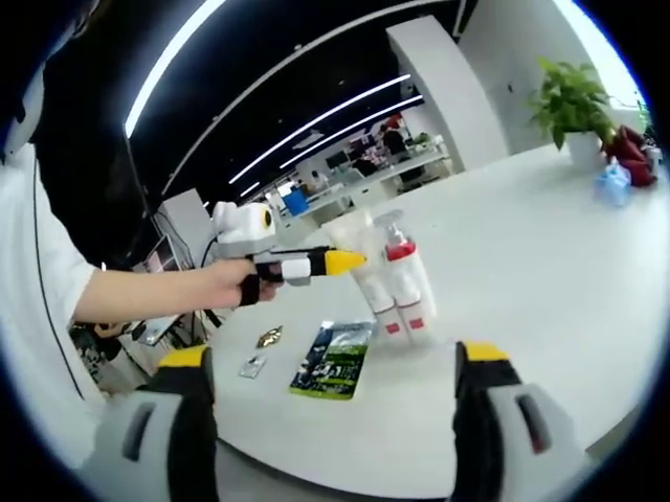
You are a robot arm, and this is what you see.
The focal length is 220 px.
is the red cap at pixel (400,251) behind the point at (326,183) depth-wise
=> No
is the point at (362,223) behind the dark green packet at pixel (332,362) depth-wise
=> No
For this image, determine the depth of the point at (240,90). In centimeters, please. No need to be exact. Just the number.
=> 214
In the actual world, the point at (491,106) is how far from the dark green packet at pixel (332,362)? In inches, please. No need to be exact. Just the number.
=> 116
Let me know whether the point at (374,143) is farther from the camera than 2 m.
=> Yes
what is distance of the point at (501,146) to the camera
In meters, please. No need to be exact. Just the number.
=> 1.84
